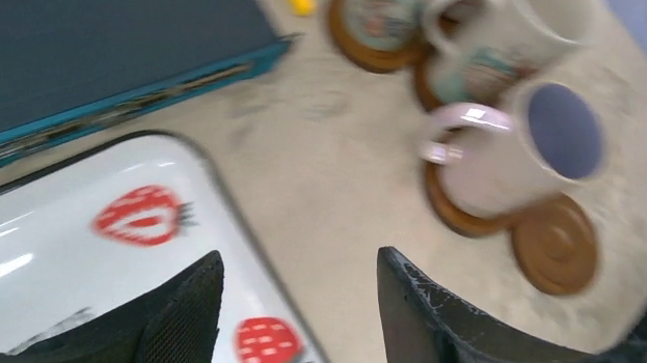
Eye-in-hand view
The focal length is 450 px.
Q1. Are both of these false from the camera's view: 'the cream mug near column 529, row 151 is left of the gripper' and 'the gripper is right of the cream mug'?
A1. yes

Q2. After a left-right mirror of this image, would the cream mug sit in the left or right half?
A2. left

